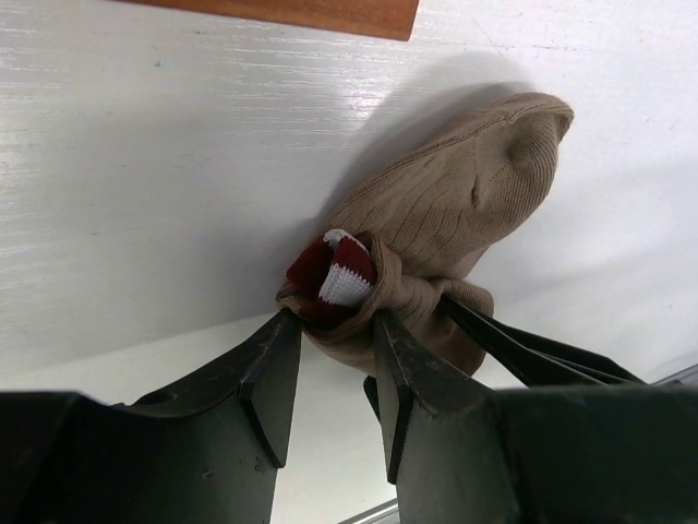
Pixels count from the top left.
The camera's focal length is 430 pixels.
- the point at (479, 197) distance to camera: 15 centimetres
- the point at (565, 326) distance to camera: 27 centimetres
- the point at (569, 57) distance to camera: 14 centimetres
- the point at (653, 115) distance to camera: 18 centimetres
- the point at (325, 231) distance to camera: 14 centimetres
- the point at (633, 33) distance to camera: 15 centimetres
